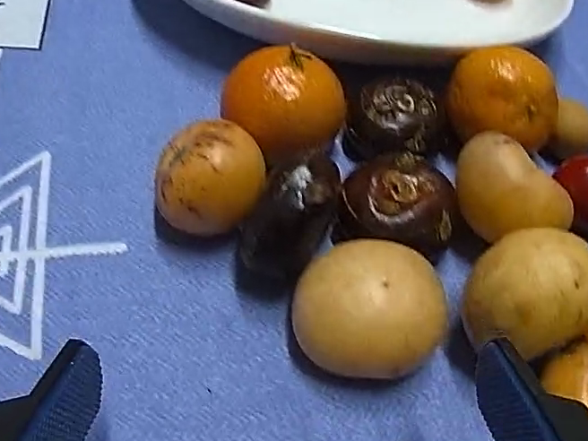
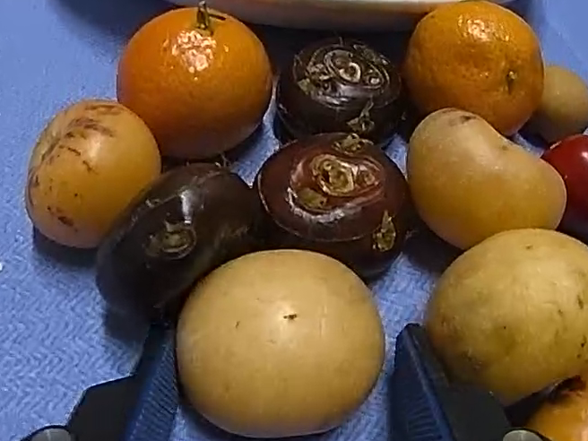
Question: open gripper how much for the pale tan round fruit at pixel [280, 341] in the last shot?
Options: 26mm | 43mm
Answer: 43mm

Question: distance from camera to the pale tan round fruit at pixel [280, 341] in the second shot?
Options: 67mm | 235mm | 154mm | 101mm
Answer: 101mm

